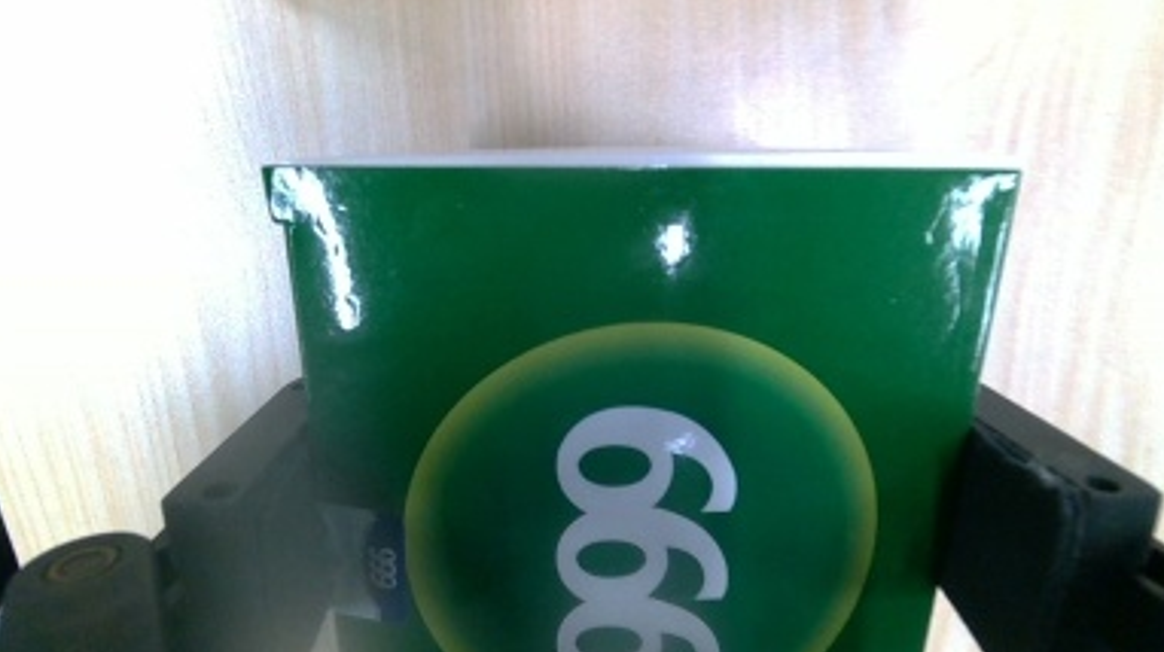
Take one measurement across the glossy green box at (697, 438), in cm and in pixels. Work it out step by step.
Physical size ≈ 7.4 cm
Edges: (315, 438), (961, 438)
Size in pixels = 961 - 315 = 646 px
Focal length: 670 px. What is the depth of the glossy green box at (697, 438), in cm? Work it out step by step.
Distance from the camera = focal length * physical size / size in pixels = 670 * 7.4 / 646 = 7.7 cm
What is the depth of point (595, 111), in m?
0.146
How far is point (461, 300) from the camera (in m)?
0.070
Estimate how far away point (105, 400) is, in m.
0.171
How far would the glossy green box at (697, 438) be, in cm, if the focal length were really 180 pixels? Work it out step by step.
Distance from the camera = focal length * physical size / size in pixels = 180 * 7.4 / 646 = 2.1 cm
